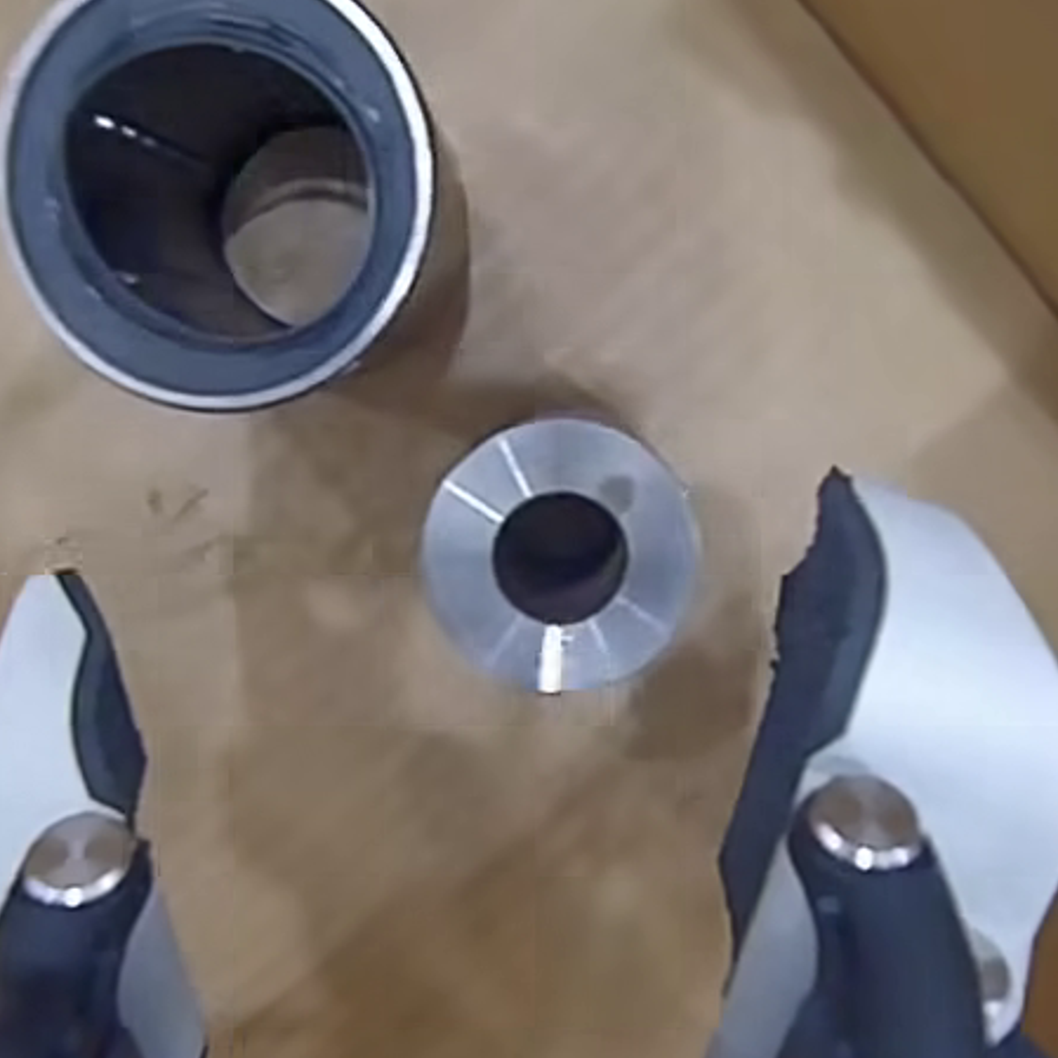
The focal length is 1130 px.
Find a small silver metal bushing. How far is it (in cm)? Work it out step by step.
Location: (552, 557)
Endpoints: (422, 556), (698, 556)
Size in pixels = 698 - 422 = 276 px
Real size ~ 3.6 cm
Depth = focal length * real size / size in pixels = 1130 * 3.6 / 276 = 14.7 cm
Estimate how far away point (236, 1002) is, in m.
0.22
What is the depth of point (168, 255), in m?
0.15
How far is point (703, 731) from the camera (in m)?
0.20
